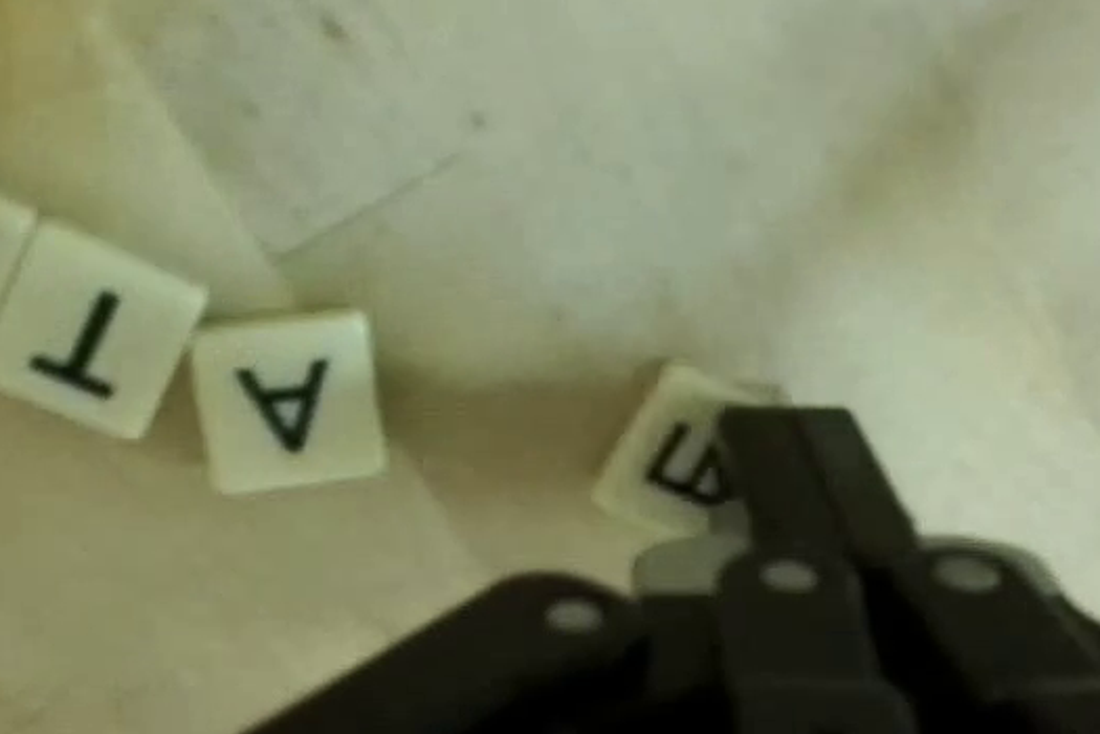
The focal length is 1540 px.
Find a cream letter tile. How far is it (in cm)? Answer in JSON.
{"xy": [665, 441], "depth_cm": 17.4}
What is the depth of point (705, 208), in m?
0.16
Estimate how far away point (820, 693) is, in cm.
10.3
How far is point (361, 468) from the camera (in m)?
0.17
